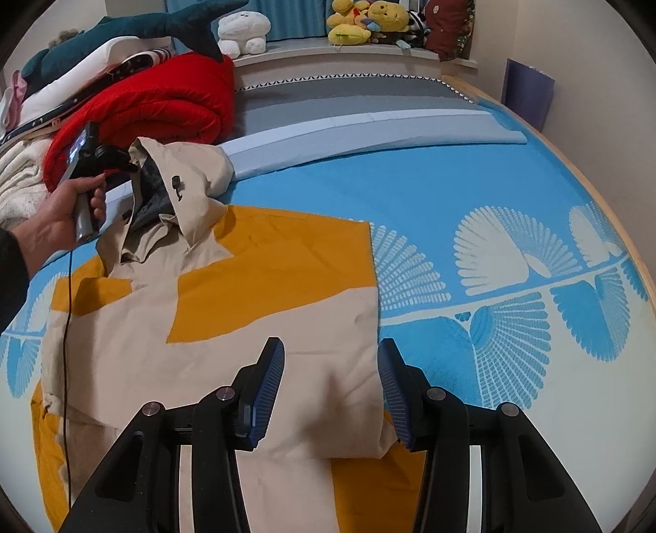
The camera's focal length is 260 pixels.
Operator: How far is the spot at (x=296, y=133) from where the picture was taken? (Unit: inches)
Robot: 19.4in
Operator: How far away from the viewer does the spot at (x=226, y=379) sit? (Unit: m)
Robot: 0.229m
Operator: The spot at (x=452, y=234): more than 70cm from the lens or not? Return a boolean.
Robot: False
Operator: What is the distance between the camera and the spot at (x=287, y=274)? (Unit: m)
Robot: 0.296m
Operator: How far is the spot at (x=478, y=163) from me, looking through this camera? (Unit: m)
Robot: 0.434m
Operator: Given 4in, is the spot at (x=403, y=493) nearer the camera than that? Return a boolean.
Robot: False
